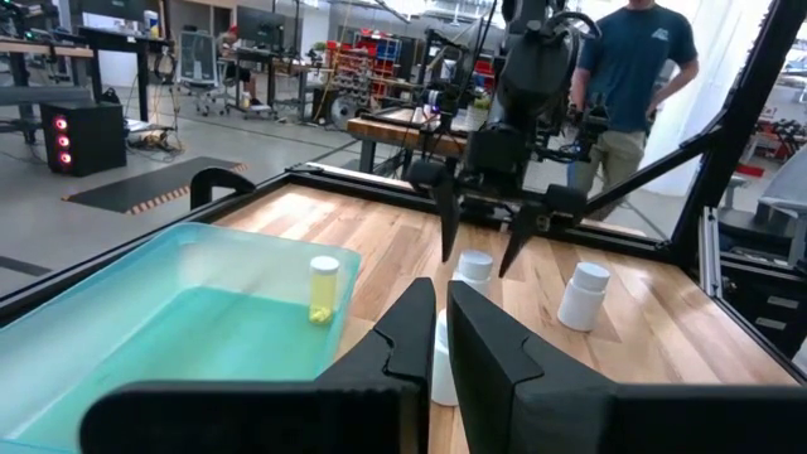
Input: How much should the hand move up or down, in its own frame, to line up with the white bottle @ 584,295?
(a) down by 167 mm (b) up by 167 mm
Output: (a) down by 167 mm
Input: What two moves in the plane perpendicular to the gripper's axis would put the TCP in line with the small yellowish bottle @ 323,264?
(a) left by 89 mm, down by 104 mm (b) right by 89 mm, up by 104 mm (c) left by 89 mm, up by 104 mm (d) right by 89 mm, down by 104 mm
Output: (a) left by 89 mm, down by 104 mm
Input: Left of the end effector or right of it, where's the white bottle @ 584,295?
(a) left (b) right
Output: (b) right
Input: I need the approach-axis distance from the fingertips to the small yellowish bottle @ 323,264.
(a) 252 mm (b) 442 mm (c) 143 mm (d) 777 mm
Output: (a) 252 mm
